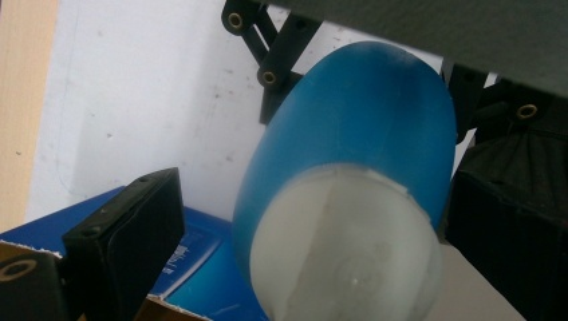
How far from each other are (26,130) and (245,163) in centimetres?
30.6

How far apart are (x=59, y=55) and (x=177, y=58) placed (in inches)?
5.82

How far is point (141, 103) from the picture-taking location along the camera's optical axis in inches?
13.95

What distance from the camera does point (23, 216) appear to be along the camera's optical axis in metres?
0.412

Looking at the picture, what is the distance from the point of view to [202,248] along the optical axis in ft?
0.979

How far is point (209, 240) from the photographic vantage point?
1.040ft

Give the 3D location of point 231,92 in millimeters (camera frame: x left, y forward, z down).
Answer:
(63, 343, -80)

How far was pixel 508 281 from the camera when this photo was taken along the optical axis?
7.3cm

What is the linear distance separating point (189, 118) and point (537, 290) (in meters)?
0.345

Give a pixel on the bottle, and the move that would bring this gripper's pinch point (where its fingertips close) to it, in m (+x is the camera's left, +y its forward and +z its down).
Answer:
(361, 134), offset (-0.007, -0.052, -0.013)

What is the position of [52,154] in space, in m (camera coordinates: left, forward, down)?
(0.303, 0.377, -0.009)

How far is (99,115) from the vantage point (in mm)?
362

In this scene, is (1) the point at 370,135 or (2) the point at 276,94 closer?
(1) the point at 370,135

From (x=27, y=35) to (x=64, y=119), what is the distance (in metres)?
0.112

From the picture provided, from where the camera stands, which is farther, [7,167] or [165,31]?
[7,167]

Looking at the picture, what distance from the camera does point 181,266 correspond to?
26.0cm

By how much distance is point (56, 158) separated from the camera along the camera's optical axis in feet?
1.241

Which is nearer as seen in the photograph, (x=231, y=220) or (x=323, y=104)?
(x=323, y=104)
